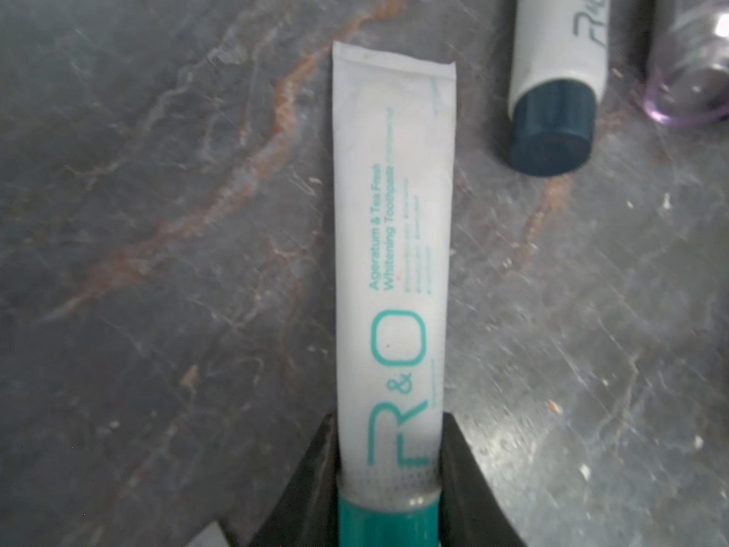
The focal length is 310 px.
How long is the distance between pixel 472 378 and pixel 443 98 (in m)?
0.094

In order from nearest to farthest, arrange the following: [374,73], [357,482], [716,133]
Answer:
[357,482], [374,73], [716,133]

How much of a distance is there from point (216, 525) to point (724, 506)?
0.623 ft

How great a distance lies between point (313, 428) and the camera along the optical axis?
104mm

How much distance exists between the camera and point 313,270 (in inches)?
4.31

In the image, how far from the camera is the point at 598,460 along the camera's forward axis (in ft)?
0.364

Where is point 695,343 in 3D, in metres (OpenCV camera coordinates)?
(0.140, 0.028, 0.119)

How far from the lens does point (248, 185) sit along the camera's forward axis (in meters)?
0.110

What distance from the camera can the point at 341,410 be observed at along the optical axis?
0.266 feet

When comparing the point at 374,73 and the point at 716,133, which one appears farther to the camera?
the point at 716,133

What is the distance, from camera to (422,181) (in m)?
0.091

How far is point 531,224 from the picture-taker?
0.118m

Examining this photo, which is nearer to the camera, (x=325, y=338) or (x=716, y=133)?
(x=325, y=338)

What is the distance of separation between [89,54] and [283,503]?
145 mm

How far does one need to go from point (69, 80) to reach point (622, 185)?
21.2 centimetres

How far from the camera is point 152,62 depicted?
11.1 cm

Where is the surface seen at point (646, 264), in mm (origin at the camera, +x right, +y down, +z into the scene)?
(119, -4, 121)
